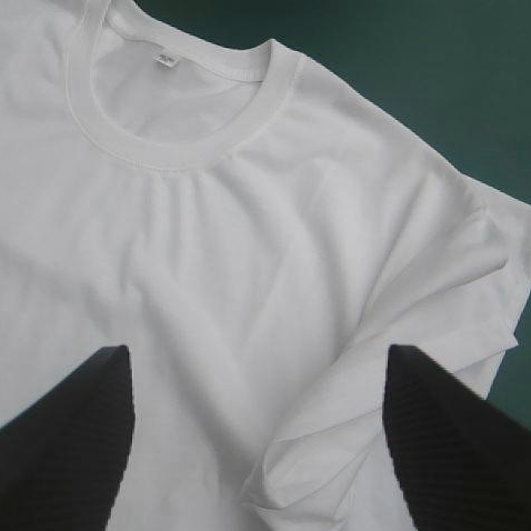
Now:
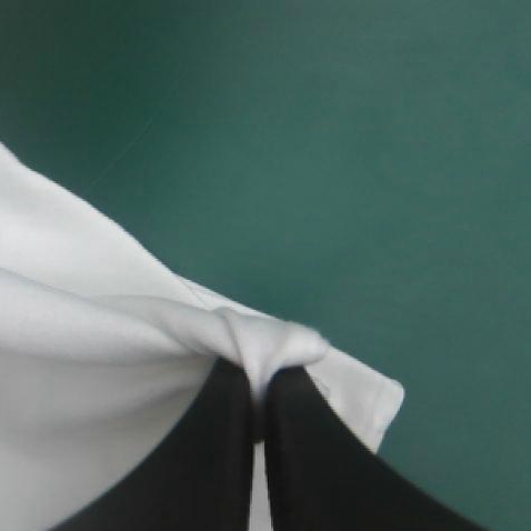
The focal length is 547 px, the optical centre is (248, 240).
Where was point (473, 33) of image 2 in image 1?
out of view
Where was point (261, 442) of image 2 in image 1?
on the gripper
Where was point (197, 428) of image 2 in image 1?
on the gripper
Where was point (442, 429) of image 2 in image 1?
out of view
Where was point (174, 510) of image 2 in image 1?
on the gripper
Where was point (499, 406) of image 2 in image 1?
out of view
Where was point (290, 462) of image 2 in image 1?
on the gripper
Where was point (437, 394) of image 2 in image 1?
out of view
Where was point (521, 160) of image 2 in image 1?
out of view
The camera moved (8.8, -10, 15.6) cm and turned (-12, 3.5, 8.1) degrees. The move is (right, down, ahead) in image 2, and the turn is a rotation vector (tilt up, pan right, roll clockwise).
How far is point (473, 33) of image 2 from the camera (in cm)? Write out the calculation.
Same point in image 1: out of view, so can't triangulate
Depth ~ 22.1 cm
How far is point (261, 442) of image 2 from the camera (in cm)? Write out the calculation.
Same point in image 1: it moves with the camera, so can't triangulate
Depth ~ 11.3 cm
